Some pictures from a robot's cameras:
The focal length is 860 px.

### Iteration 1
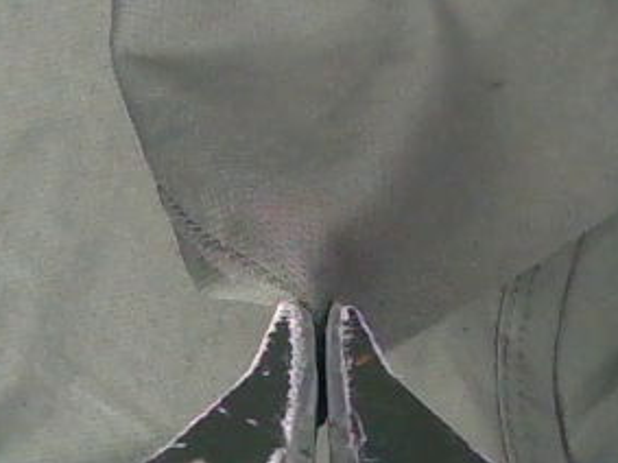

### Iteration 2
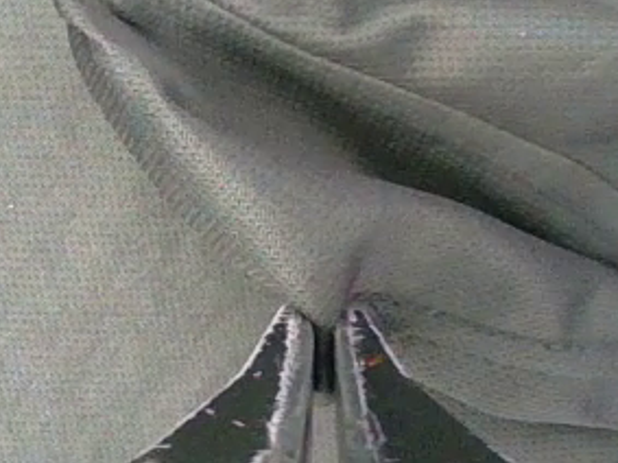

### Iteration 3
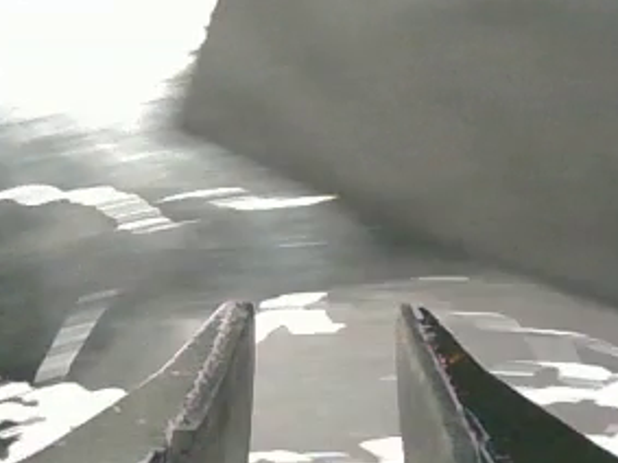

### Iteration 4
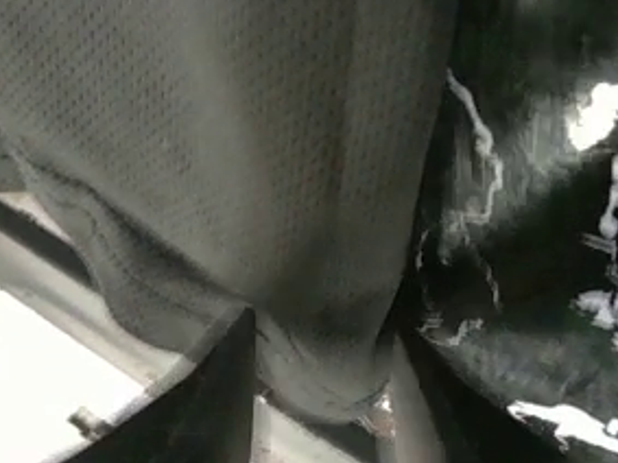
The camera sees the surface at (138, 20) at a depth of 0.096m.
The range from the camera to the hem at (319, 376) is 0.145m.
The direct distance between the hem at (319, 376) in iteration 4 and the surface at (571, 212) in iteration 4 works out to 0.063m.
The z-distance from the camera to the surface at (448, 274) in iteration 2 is 0.148m.
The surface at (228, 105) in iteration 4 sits 0.095m from the camera.
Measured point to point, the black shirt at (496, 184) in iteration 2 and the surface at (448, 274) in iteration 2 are 0.019m apart.
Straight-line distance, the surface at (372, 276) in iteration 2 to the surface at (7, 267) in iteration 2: 0.071m.
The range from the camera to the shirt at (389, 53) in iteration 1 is 0.200m.
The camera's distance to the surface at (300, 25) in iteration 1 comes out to 0.204m.
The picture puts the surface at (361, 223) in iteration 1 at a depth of 0.195m.
